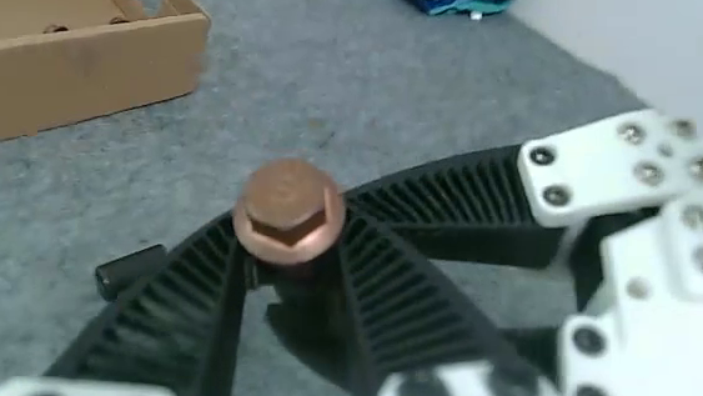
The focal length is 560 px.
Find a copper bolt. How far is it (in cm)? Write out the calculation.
Position in the image: (290, 204)
Endpoints: (267, 261), (314, 166)
Size in pixels = sqrt((314 - 267)**2 + (261 - 166)**2) = 106 px
True size ~ 2.0 cm
Depth = focal length * true size / size in pixels = 560 * 2.0 / 106 = 10.6 cm
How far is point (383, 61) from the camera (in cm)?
54.7
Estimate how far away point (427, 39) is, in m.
0.610
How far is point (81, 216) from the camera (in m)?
0.315
